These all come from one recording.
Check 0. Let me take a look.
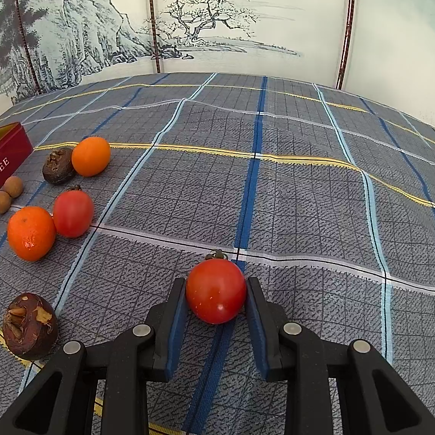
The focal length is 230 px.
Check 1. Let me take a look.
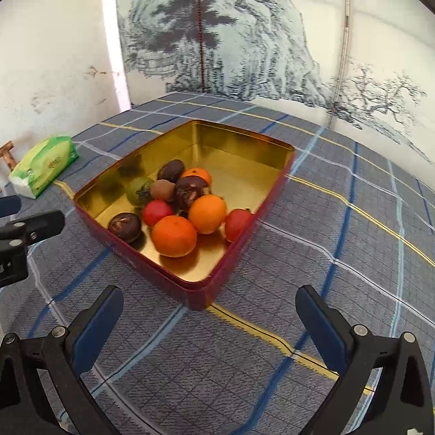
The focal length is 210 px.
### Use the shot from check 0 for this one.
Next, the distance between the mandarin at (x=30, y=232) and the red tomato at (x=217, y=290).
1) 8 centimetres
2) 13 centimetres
2

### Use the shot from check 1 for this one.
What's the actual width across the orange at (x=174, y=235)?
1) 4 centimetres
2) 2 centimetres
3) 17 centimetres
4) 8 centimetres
1

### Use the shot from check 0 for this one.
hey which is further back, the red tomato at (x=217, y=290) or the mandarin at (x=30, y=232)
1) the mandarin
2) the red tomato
1

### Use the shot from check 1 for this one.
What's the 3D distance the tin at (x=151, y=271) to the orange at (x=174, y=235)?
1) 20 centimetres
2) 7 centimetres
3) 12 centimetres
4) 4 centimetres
4

